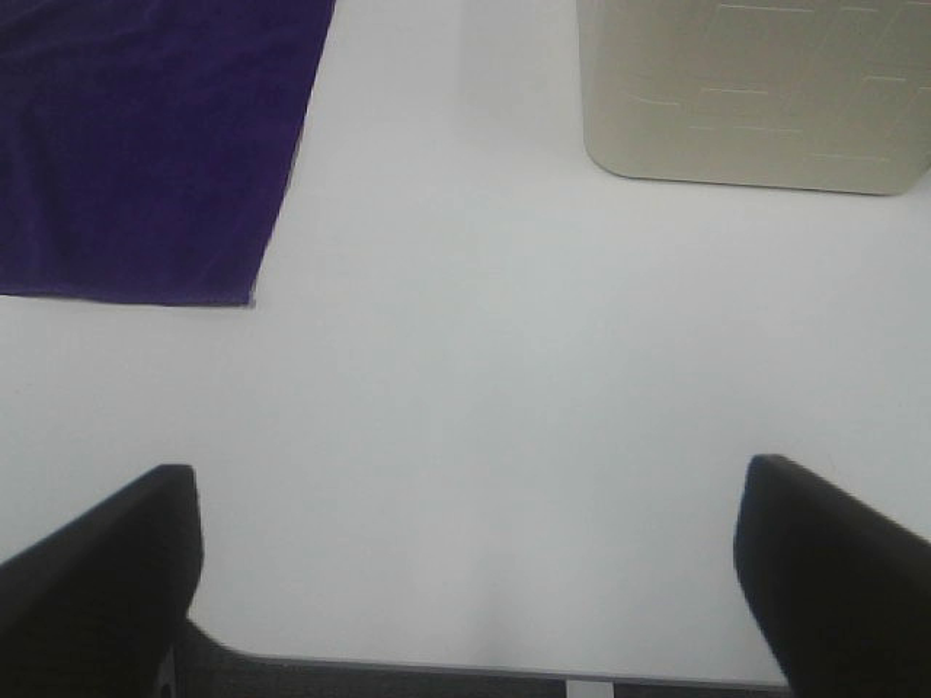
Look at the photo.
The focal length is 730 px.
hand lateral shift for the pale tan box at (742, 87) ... Right: 6.1in.
